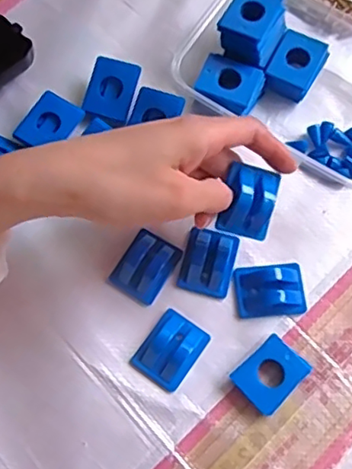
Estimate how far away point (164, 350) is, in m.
0.365
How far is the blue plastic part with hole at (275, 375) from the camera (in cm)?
36.4
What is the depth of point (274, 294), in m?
0.375
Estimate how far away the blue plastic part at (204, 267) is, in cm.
38.7
